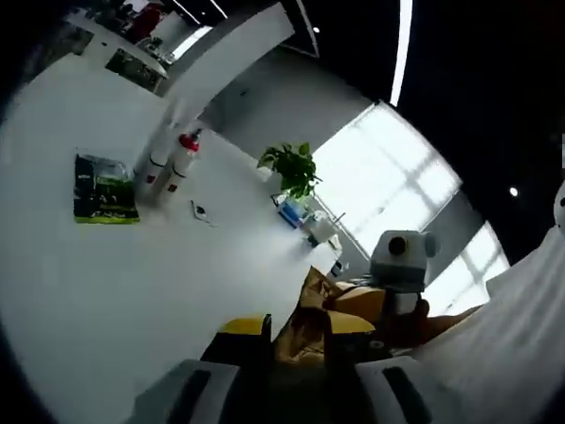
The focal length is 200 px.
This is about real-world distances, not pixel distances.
Prompt: Please give distance of the spot at pixel (392, 200) from the spot at pixel (353, 186).
Response: ~0.54 m

Prompt: Tell me how far into the scene the spot at pixel (244, 202) sits, measured from the camera.
Response: ~0.71 m

Prompt: Is the spot at pixel (392, 200) at less than 3 m from the camera? Reply YES or NO.
Response: YES

Prompt: Which sits in front relative to the camera, the spot at pixel (157, 213) or the spot at pixel (353, 186)?
Response: The spot at pixel (157, 213)

Prompt: How far does the spot at pixel (157, 213) sit from the spot at pixel (186, 79)?
Response: ~2.53 m

Prompt: Could you estimate how far the spot at pixel (363, 187) is from the camera?
Response: ~2.33 m

Prompt: What's the camera's distance to the spot at pixel (179, 67)?
Response: ~1.87 m

